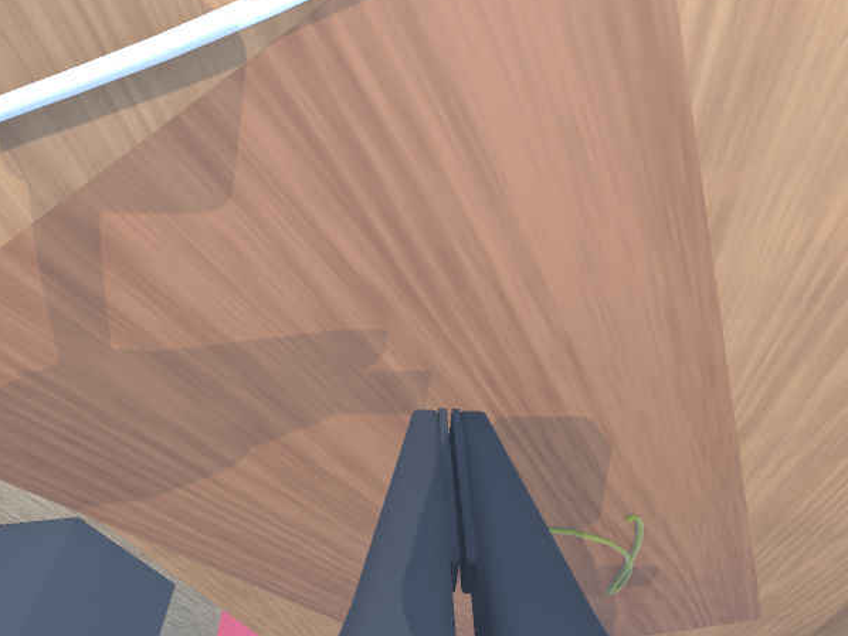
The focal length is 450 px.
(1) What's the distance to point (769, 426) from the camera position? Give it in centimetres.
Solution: Approx. 18.9 centimetres.
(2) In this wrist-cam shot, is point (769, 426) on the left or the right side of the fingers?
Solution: Right.
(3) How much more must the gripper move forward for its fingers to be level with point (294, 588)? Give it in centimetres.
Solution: Approx. 8.1 centimetres.
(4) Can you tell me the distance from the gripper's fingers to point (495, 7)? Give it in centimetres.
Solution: Approx. 8.7 centimetres.
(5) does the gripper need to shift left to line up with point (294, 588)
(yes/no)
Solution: Yes.
